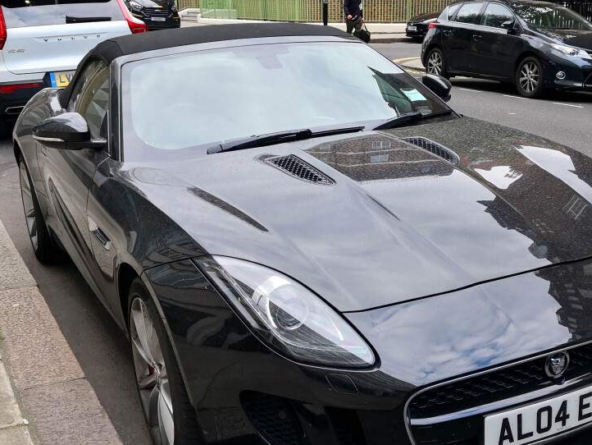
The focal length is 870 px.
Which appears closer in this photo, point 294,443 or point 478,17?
point 294,443

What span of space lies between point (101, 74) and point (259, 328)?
232 cm

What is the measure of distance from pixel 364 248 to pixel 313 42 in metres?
1.97

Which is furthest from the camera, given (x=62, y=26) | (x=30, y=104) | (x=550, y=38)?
(x=550, y=38)

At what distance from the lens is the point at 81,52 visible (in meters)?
9.80

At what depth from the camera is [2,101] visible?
32.1 feet

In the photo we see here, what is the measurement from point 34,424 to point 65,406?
17cm

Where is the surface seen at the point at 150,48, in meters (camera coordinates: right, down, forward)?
(-0.69, -0.82, 4.20)

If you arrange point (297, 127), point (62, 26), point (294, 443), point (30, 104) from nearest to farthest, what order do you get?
1. point (294, 443)
2. point (297, 127)
3. point (30, 104)
4. point (62, 26)

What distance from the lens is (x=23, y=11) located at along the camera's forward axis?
9908 mm

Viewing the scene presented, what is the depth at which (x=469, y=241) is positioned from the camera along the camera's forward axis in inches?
106

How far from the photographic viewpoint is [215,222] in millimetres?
2882

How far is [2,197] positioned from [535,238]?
589cm

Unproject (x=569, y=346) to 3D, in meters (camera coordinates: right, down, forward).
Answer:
(0.78, 0.35, 2.41)

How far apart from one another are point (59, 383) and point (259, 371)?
66.7 inches

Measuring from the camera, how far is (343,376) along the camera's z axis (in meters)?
2.32

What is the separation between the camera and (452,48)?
49.9 feet

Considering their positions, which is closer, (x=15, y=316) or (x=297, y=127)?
(x=297, y=127)

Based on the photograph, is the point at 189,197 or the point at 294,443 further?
the point at 189,197

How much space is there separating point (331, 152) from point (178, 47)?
1125 mm

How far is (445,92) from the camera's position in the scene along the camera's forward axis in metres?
4.74

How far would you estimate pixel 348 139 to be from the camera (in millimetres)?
3674

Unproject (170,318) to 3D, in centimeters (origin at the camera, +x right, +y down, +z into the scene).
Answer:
(-39, 30, 276)
